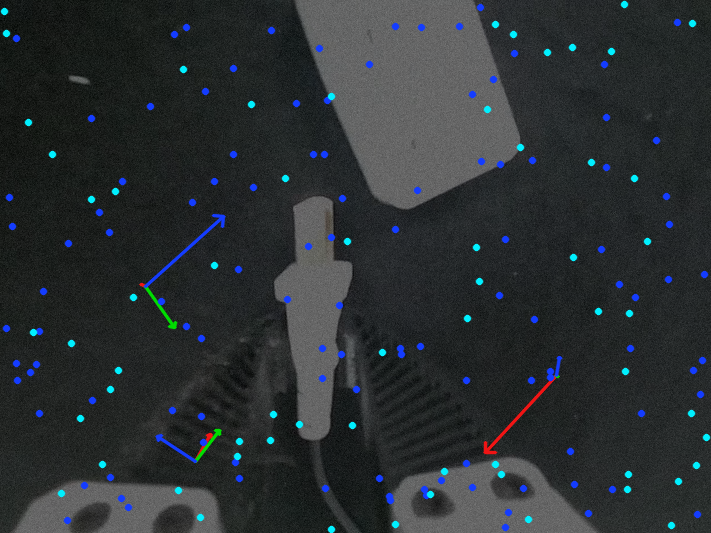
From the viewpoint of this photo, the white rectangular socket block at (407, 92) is 9.5 cm away.
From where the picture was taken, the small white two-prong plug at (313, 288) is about 10.9 cm away.
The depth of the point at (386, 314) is 12.7 cm.
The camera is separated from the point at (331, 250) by 11.6 cm.
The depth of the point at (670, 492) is 16.2 cm.
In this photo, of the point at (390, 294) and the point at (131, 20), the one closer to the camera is the point at (131, 20).
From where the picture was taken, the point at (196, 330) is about 11.8 cm away.
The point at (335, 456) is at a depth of 13.4 cm.
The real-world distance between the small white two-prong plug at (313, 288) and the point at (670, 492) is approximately 13.7 cm.
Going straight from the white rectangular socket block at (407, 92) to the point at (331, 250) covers 3.9 cm.
